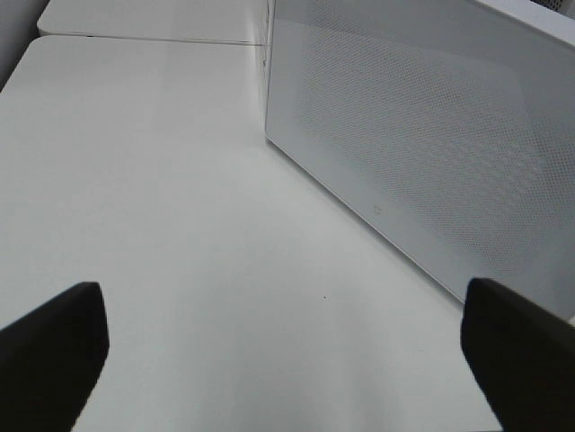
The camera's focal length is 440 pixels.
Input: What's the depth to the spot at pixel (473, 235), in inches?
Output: 14.1 inches.
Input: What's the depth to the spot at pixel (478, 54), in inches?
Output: 11.4 inches.
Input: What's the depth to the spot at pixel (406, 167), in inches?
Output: 15.1 inches.
